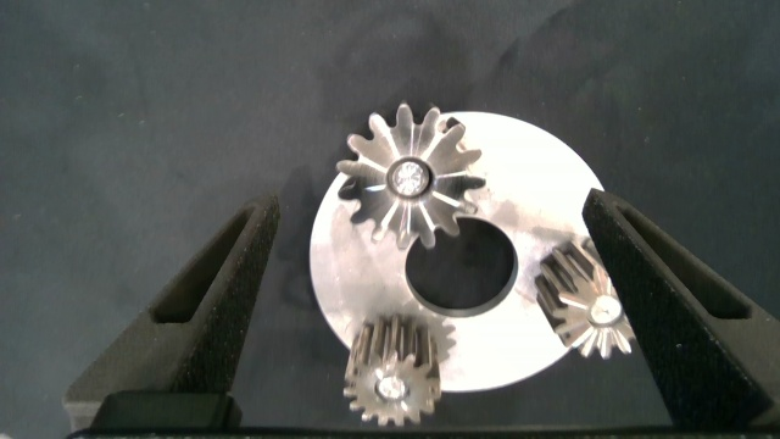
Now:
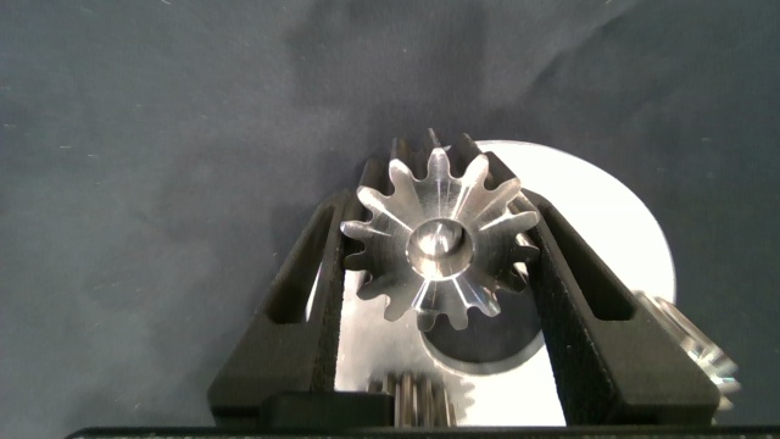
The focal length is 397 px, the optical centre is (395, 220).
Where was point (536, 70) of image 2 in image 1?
[499, 52]
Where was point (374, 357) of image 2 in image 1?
[368, 302]
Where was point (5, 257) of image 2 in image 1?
[66, 209]
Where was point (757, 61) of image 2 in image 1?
[674, 46]
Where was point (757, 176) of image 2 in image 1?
[684, 141]
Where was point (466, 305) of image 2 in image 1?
[432, 226]
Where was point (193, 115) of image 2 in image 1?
[225, 88]
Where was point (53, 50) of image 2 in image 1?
[119, 37]
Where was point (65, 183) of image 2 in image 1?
[119, 145]
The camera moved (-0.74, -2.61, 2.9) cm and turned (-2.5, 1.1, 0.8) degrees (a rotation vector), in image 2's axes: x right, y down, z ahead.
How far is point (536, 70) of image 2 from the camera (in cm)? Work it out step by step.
In image 1: (499, 52)
Lens distortion: small
Corrected for the turn = (499, 52) rotated by (2.5, -1.1, -0.8) degrees = (490, 31)
Shift in x = 490 - 536 = -46 px
Pixels from centre = 490 - 395 = 95 px
Depth = (focal length * move right - pixels from centre * move ahead) / shift = (397 * (-0.74) - 95 * 2.9) / (-46) = (-293.78 - 275.5) / (-46) = -569.28 / (-46) = 12.4 cm
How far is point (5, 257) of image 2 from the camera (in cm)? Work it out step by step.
In image 1: (66, 209)
Lens distortion: small
Corrected for the turn = (66, 209) rotated by (2.5, -1.1, -0.8) degrees = (52, 196)
Shift in y = 196 - 257 = -61 px
Pixels from centre = 196 - 220 = -24 px
Depth = (focal length * move down - pixels from centre * move ahead) / shift = (397 * (-2.61) - (-24) * 2.9) / (-61) = (-1036.17 - (-69.6)) / (-61) = -966.57 / (-61) = 15.8 cm
